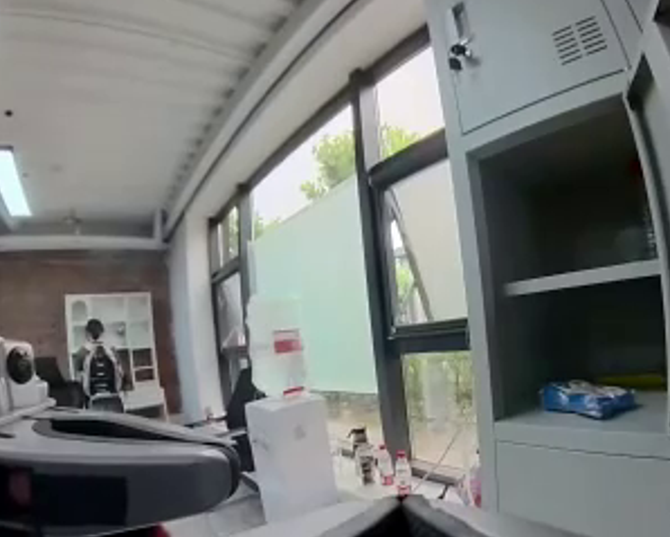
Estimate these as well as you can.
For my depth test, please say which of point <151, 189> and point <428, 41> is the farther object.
Point <151, 189>
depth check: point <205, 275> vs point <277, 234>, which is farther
Point <205, 275>
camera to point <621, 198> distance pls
0.55 metres
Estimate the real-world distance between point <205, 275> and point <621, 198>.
3.77 metres
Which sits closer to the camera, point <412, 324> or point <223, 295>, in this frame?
Point <412, 324>
